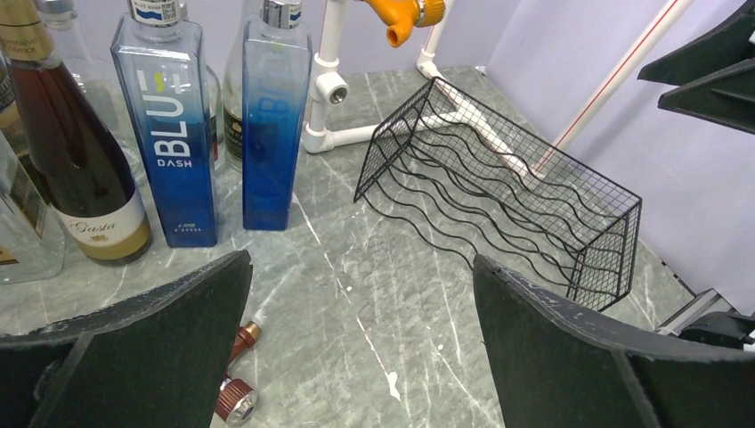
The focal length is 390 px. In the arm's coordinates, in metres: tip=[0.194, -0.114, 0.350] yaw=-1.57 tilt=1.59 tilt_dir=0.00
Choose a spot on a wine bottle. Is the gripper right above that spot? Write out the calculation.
Wine bottle: at (79, 160)
Spot straight below the gripper: below the image
Error right in the image: about -0.222 m
Error up in the image: about 0.171 m
Image right, in the arm's axes = (cos(yaw), sin(yaw)) = (cos(-1.57), sin(-1.57)) = (0.001, -1.000)
Image up, in the arm's axes = (-sin(yaw), cos(yaw)) = (1.000, 0.001)
Move = error right * image right + error up * image up = -0.222 * (0.001, -1.000) + 0.171 * (1.000, 0.001) = (0.171, 0.222) m
Target = tip + move = (0.194, -0.114) + (0.171, 0.222) = (0.365, 0.108) m
Distance to move = sqrt(0.171^2 + 0.222^2) = 0.280 m
Lined up (within 0.02 m)? 0.280 >= 0.02, so no
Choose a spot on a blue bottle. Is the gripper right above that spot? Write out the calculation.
Blue bottle: at (276, 39)
Spot straight below the gripper: below the image
Error right in the image: about -0.071 m
Error up in the image: about 0.244 m
Image right, in the arm's axes = (cos(yaw), sin(yaw)) = (cos(-1.57), sin(-1.57)) = (0.001, -1.000)
Image up, in the arm's axes = (-sin(yaw), cos(yaw)) = (1.000, 0.001)
Move = error right * image right + error up * image up = -0.071 * (0.001, -1.000) + 0.244 * (1.000, 0.001) = (0.244, 0.071) m
Target = tip + move = (0.194, -0.114) + (0.244, 0.071) = (0.438, -0.043) m
Distance to move = sqrt(0.244^2 + 0.071^2) = 0.254 m
Lined up (within 0.02 m)? 0.254 >= 0.02, so no
